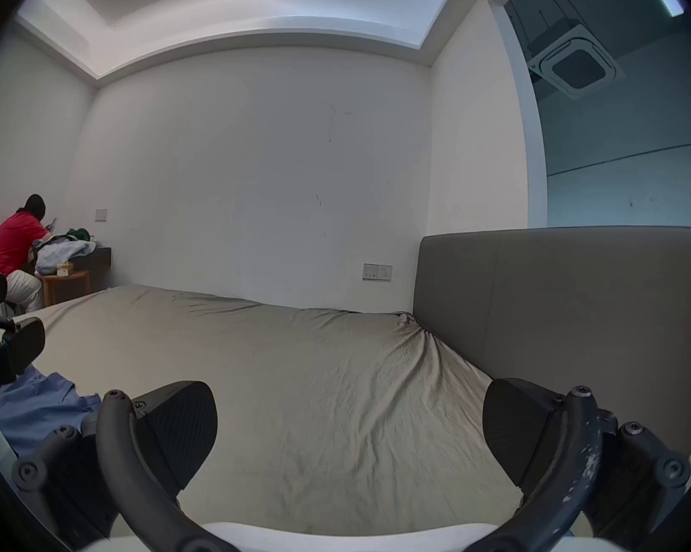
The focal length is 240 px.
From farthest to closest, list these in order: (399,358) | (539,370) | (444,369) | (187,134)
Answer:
1. (187,134)
2. (399,358)
3. (444,369)
4. (539,370)

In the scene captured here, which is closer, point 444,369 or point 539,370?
point 539,370

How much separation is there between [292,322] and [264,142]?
42.84 inches

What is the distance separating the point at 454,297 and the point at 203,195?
1.528 m

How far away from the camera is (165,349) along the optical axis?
640 mm

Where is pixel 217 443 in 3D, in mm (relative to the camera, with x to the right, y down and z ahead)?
(-250, 328, 350)

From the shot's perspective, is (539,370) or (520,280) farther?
(520,280)

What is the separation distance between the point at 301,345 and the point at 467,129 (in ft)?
4.136

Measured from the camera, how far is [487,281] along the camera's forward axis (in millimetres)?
726

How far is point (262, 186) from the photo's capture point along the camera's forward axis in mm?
1323

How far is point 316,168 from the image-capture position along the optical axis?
1.338m

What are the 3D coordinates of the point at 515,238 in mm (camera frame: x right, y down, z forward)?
(508, -108, 592)

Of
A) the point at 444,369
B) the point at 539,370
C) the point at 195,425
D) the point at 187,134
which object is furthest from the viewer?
the point at 187,134

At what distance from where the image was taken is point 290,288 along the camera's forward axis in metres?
1.415

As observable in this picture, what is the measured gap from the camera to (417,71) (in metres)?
1.289

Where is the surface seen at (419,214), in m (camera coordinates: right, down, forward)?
(0.462, -0.384, 1.421)

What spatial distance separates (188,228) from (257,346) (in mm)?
1006

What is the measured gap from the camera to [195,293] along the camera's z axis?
1.359m

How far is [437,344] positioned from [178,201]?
172.6cm

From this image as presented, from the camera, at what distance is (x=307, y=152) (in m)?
1.320

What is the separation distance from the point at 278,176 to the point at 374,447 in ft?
4.584

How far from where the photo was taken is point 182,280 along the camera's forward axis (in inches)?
52.97

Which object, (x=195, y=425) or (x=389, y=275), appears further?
(x=389, y=275)
